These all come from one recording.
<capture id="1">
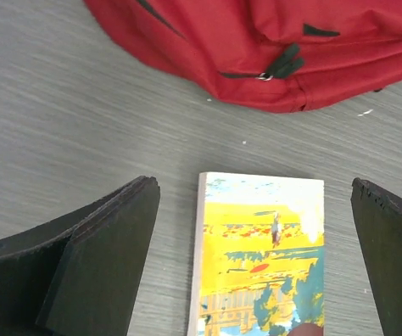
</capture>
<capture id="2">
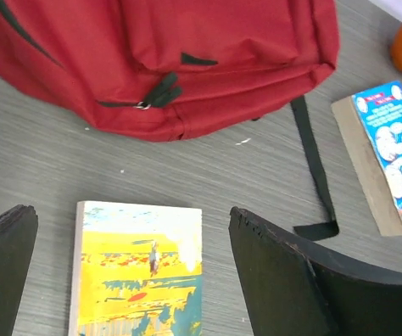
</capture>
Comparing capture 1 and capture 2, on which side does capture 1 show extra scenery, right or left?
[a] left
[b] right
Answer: a
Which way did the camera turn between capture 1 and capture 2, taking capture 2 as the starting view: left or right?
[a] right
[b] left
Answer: b
